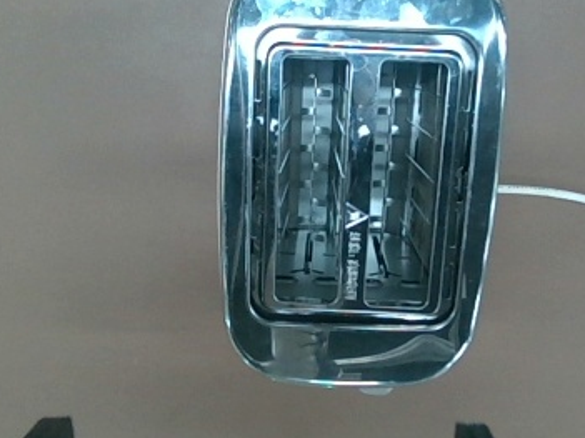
Work out how far the spot at x=85, y=127 is from the toaster near x=359, y=200. Report lengths in mm. A rough figure will do. Just the number. Answer: 282
How far from the spot at x=162, y=392 is the spot at x=307, y=34, in mm? A rough figure will do. Just the number. Answer: 384
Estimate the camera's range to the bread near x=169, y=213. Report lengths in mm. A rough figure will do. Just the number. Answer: Bread not visible.
